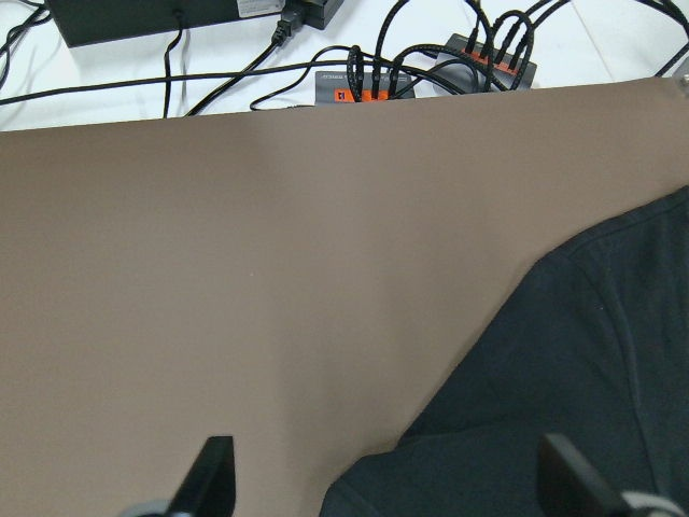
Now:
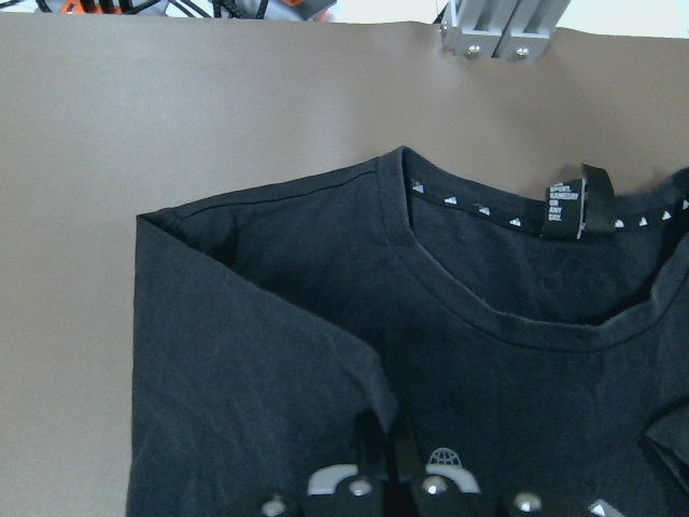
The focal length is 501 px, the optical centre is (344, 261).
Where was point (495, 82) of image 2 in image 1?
out of view
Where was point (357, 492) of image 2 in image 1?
out of view
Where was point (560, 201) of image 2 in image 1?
out of view
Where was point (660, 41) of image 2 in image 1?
out of view
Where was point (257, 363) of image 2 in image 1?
out of view
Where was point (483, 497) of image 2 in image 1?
on the gripper
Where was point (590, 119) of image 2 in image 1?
out of view
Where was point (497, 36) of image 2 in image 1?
out of view
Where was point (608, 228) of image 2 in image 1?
out of view
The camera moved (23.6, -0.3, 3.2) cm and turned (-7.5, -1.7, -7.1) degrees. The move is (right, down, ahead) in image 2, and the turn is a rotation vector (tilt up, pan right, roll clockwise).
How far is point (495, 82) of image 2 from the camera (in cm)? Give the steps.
In image 1: out of view, so can't triangulate
Estimated depth ≈ 33.6 cm
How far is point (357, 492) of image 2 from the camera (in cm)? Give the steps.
In image 1: out of view, so can't triangulate
Estimated depth ≈ 11.3 cm
